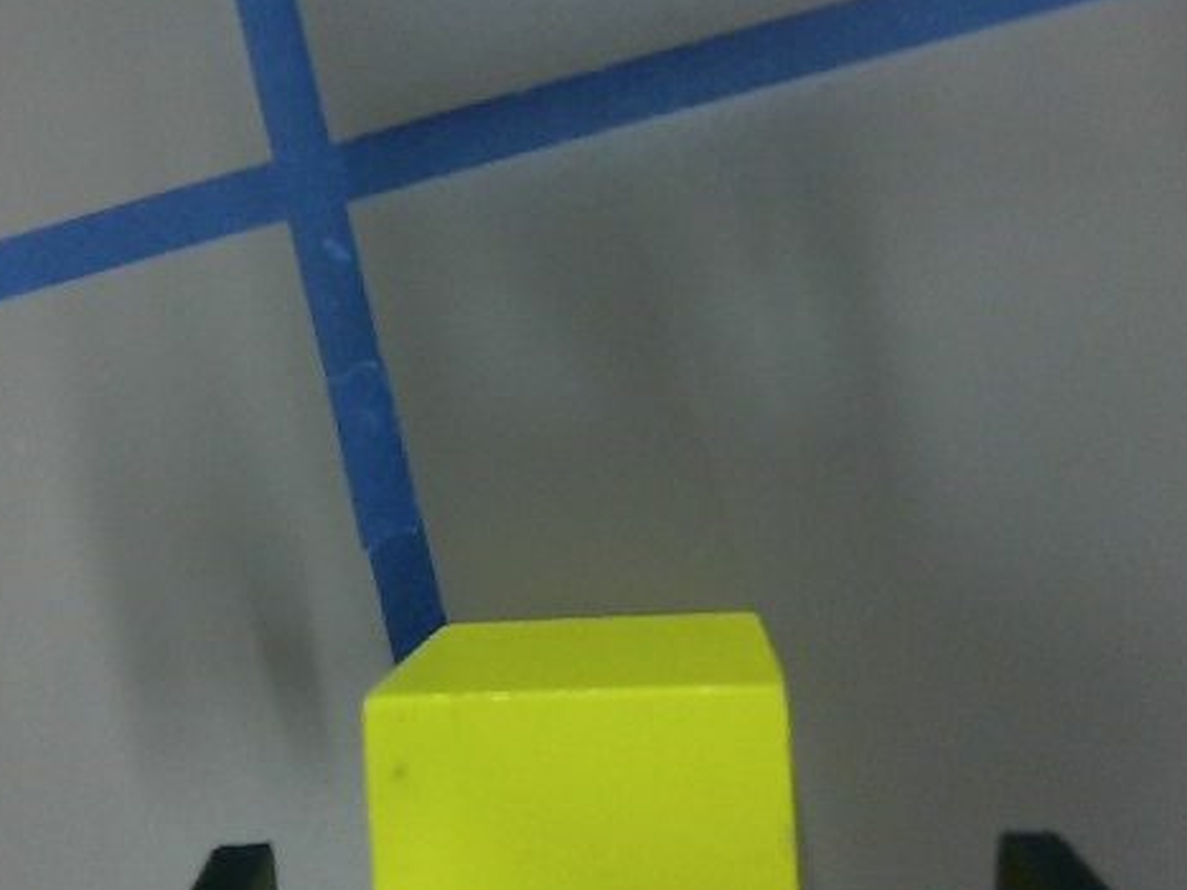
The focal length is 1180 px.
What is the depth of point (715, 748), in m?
0.133
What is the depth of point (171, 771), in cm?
19.3
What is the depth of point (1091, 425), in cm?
17.7
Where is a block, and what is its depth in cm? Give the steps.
Position in the image: (578, 779)
Opposite edges: (371, 846), (793, 828)
Apparent span = sqrt((793 - 371)^2 + (846 - 828)^2) = 422 px
True span ≈ 4.9 cm
Depth = focal length * true span / apparent span = 1180 * 4.9 / 422 = 13.7 cm
